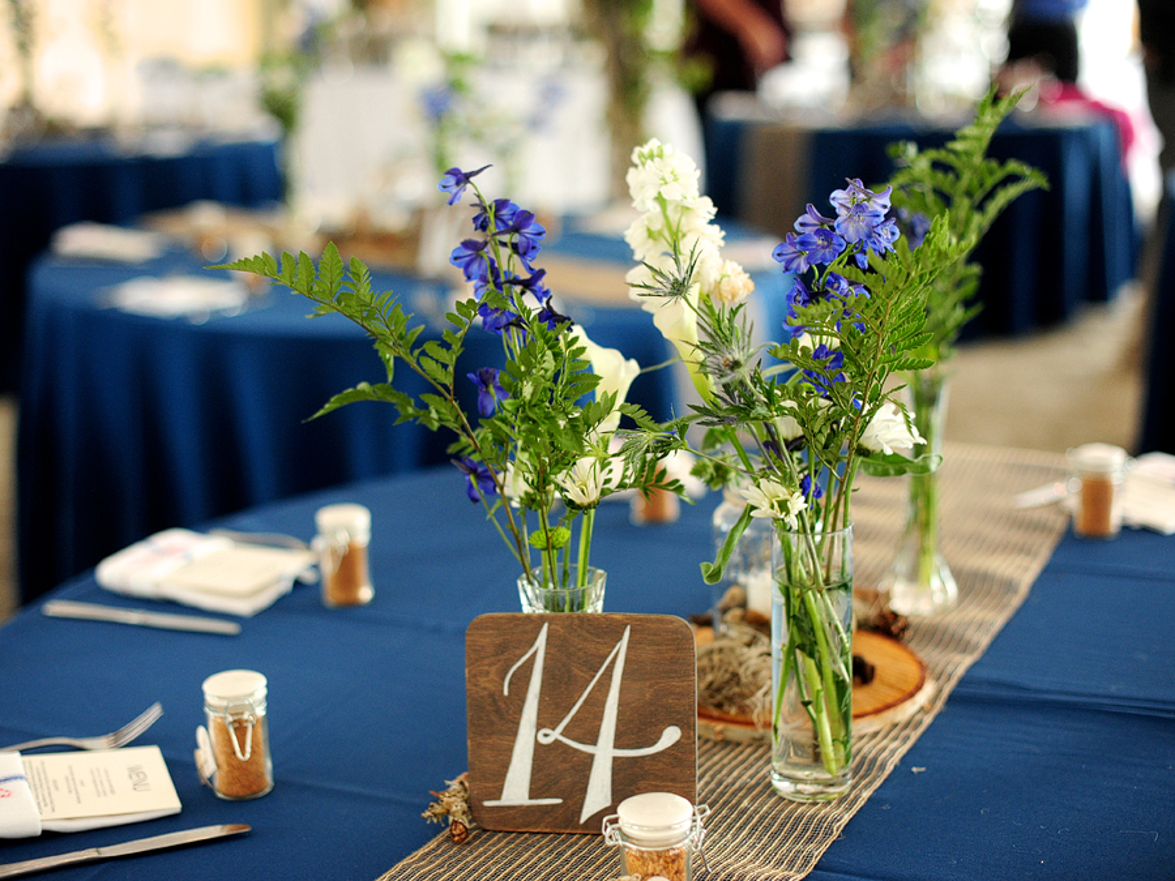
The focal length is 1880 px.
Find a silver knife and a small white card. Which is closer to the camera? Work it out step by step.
Silver knife: pixel (140, 618), depth ≈ 162.2 cm
Small white card: pixel (101, 783), depth ≈ 134.3 cm
Compare the depths: 134.3 < 162.2
Closer: small white card
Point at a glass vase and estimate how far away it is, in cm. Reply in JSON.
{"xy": [811, 664], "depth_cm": 126.0}
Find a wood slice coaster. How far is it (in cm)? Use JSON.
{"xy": [867, 701], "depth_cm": 143.0}
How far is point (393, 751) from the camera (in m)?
1.40
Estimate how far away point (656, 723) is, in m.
1.26
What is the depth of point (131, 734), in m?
1.43
